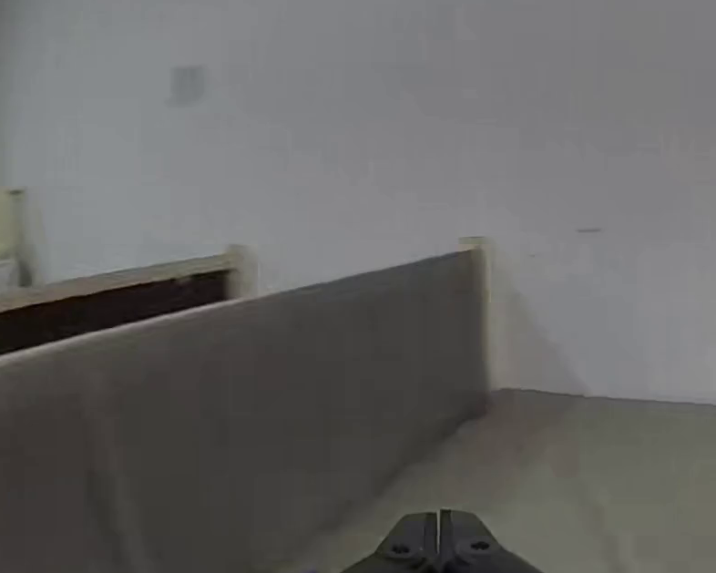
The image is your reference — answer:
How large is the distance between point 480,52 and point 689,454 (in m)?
1.01

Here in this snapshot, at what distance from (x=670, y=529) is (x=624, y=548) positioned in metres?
0.08

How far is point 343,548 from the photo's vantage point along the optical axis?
660mm

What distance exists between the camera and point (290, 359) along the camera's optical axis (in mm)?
672

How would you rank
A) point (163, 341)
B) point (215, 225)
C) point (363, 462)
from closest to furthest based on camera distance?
point (163, 341), point (363, 462), point (215, 225)

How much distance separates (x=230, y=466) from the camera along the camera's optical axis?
22.73 inches

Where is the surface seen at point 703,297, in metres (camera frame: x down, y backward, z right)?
(0.019, -0.941, 0.737)

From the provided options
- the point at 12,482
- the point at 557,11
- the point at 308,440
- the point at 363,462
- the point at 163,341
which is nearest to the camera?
the point at 12,482

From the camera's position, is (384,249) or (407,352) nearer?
(407,352)

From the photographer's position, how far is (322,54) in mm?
1440

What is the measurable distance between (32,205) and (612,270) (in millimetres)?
3251

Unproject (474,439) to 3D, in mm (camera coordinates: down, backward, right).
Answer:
(302, -969, 224)

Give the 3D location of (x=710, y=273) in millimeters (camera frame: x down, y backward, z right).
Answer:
(-33, -927, 743)

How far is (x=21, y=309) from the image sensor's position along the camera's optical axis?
119.1cm

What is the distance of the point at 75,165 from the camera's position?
2.45 m

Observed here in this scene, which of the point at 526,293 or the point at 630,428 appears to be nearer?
the point at 630,428

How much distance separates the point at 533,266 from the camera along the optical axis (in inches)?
46.13

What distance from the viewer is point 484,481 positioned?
0.80 metres

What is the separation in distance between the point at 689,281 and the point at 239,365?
3.042 feet

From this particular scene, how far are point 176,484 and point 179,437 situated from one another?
5.2 centimetres

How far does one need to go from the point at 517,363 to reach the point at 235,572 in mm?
876

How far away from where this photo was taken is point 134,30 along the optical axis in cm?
200.8

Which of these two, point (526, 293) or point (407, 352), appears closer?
point (407, 352)
